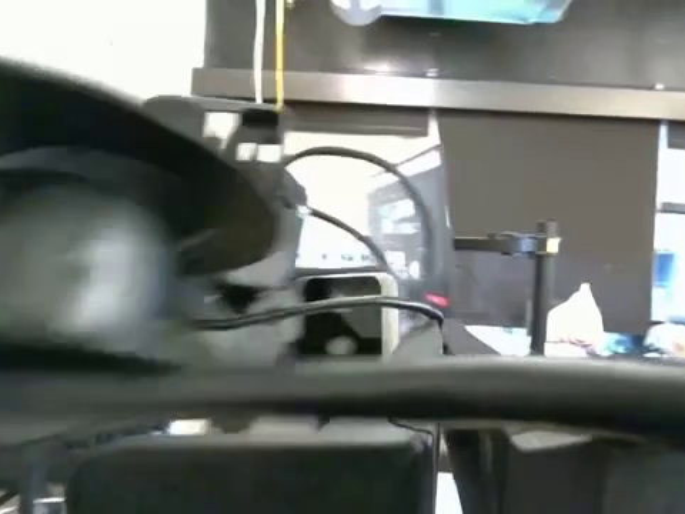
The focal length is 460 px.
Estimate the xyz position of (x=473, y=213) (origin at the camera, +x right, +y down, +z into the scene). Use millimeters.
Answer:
(910, -302, 3114)

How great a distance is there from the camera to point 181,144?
101 mm

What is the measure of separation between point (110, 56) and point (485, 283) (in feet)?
8.992

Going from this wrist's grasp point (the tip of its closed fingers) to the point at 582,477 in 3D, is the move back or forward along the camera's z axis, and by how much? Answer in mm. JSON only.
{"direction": "back", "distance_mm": 69}

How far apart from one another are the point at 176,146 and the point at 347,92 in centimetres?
326.0

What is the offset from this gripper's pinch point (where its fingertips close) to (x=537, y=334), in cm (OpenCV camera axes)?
(50.0, 19.0, 107.4)

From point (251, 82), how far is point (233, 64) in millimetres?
171

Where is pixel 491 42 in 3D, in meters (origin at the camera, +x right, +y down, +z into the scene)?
(1.028, -1.481, 3.062)

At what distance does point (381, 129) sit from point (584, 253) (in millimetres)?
1640

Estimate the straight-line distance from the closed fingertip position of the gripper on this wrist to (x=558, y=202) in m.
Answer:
3.293

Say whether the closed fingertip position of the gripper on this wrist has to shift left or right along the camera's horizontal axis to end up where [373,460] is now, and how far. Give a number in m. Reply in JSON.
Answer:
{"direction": "left", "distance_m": 0.021}

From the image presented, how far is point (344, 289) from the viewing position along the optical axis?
200mm

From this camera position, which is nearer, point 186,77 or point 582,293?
point 582,293

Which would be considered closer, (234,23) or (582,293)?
(582,293)

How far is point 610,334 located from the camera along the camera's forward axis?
291.9cm

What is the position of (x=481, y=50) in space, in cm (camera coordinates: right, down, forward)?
(96.0, -142.2, 307.2)

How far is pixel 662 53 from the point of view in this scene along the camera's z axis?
2.914 m

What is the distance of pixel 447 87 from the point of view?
10.117 ft

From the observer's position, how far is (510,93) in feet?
9.939

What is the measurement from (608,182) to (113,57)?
331.0 centimetres

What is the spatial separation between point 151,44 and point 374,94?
148.5 centimetres

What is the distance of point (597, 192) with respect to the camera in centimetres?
299.2

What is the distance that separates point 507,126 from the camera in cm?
306.6

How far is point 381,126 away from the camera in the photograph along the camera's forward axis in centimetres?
317.4
